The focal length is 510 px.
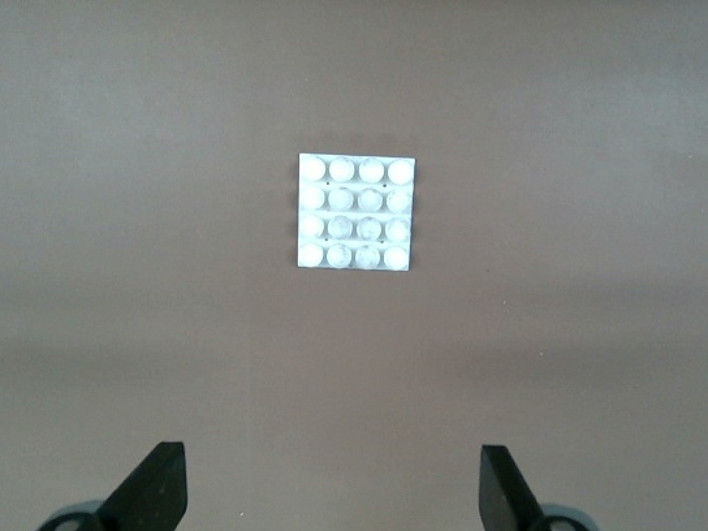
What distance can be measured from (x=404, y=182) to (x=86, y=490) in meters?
0.547

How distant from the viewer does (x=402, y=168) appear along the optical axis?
557mm

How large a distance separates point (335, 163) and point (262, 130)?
88 mm

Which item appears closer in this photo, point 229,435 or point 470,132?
point 470,132

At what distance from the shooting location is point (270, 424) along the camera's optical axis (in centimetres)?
61.6

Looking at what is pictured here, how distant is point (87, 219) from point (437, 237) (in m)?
0.399

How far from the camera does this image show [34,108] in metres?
0.563

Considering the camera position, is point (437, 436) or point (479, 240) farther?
point (437, 436)

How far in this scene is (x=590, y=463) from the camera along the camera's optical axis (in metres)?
0.613

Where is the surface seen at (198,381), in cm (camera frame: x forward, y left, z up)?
(60.9, 18.7, -14.0)

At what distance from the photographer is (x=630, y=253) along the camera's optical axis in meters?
0.571

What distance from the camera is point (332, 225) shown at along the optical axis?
567 millimetres

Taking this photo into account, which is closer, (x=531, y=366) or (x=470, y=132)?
(x=470, y=132)

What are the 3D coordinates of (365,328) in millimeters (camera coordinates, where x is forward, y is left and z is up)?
(595, -13, -74)

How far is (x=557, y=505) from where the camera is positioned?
62.1cm

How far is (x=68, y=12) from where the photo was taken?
54.6 centimetres

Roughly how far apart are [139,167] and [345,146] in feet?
0.758

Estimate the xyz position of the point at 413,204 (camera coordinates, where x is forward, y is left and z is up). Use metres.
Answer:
(0.570, -0.067, 0.068)

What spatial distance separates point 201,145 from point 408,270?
27.0 cm

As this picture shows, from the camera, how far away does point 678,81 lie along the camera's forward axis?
53.9 cm

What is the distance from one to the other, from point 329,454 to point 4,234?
0.459 m
